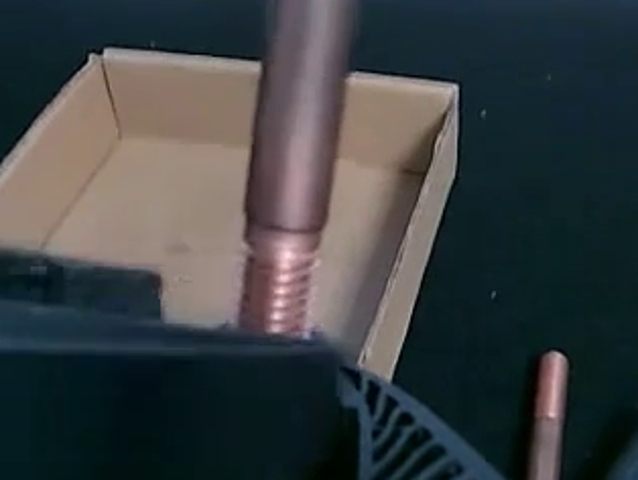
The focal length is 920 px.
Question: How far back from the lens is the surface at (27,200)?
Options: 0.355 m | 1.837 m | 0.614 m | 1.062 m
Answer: 0.355 m

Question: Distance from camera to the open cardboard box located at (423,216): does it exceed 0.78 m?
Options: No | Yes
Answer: No

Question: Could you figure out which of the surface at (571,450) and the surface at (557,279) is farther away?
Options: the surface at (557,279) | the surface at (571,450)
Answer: the surface at (557,279)

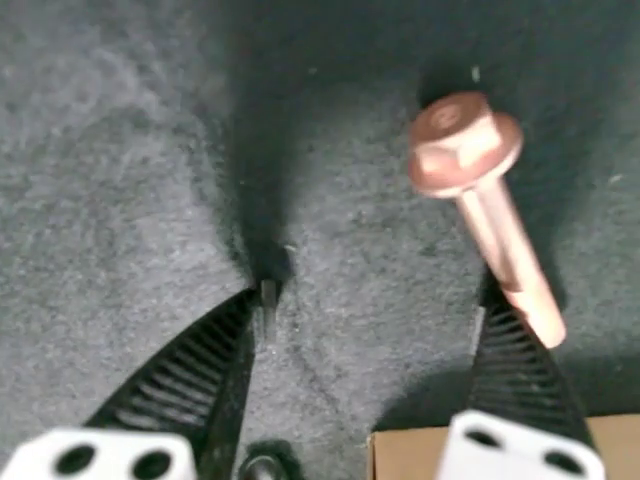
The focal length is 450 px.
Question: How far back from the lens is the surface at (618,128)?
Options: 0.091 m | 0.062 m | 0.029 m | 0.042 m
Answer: 0.091 m

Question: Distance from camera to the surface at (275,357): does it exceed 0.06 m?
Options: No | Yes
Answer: Yes

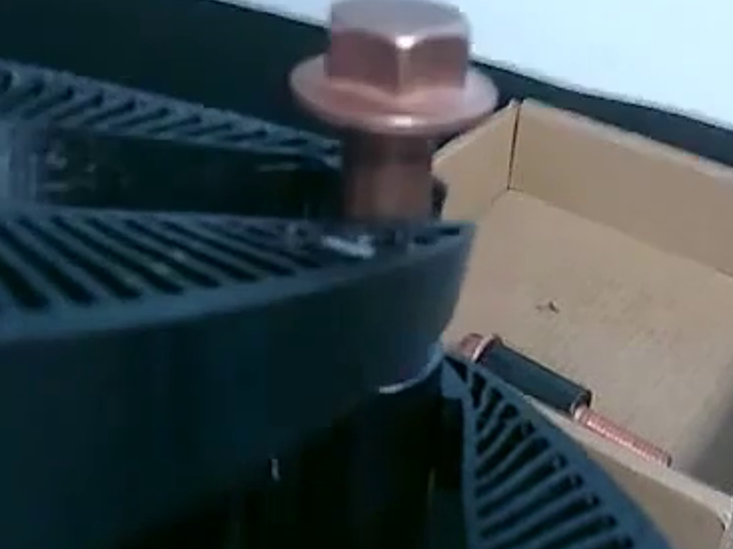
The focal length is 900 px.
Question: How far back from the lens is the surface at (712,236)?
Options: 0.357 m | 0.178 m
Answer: 0.357 m

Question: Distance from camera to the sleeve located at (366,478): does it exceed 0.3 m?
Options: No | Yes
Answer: No

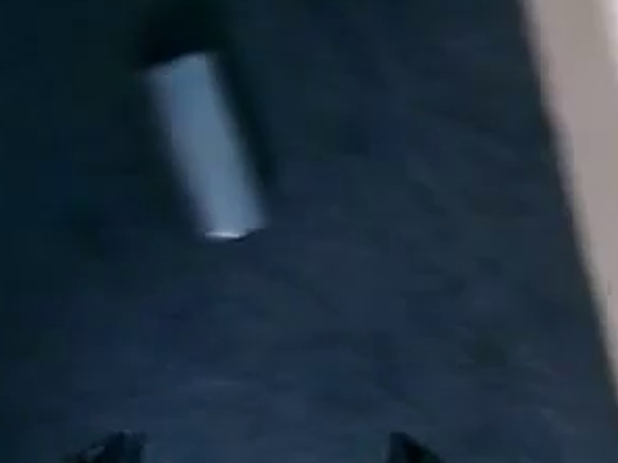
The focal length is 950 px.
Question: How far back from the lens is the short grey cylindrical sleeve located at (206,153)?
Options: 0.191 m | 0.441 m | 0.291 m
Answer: 0.191 m

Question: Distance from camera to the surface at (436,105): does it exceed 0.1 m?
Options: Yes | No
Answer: Yes

